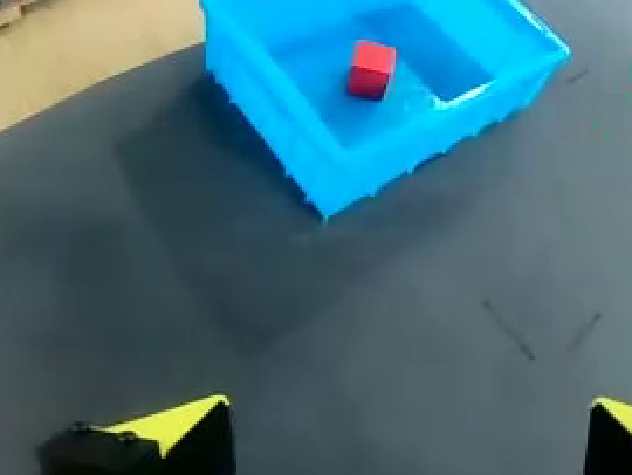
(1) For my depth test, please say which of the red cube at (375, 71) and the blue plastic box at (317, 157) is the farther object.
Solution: the red cube
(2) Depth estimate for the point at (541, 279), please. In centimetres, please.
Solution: 30.5cm
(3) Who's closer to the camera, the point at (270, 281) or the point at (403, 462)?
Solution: the point at (403, 462)
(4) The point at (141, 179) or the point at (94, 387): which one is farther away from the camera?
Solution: the point at (141, 179)
